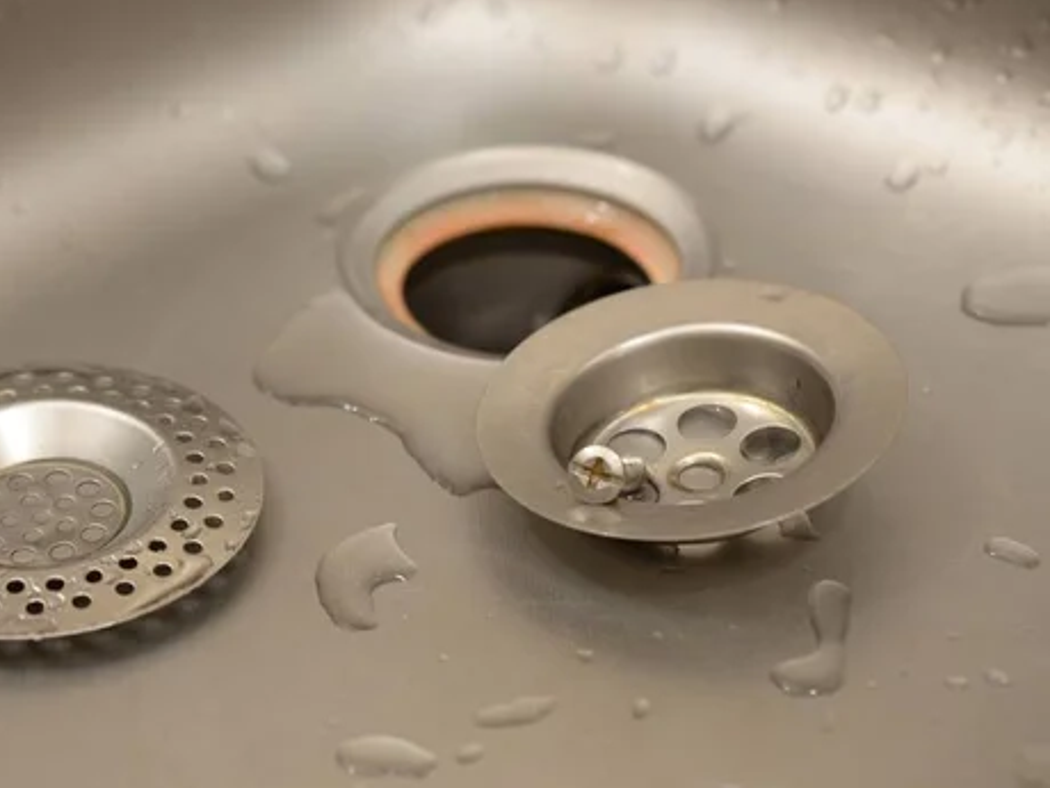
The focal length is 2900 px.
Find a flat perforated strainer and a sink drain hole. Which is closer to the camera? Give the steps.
Flat perforated strainer: at (37, 501), depth ≈ 47.4 cm
Sink drain hole: at (517, 243), depth ≈ 54.4 cm
Compare the depths: 47.4 < 54.4
Closer to the camera: flat perforated strainer
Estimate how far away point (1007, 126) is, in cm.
53.7
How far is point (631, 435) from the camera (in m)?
0.47
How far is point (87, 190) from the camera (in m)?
0.55
